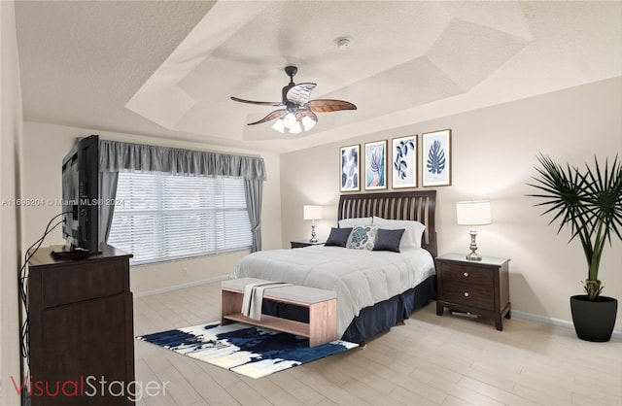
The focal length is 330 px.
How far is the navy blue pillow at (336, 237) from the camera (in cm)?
473.4
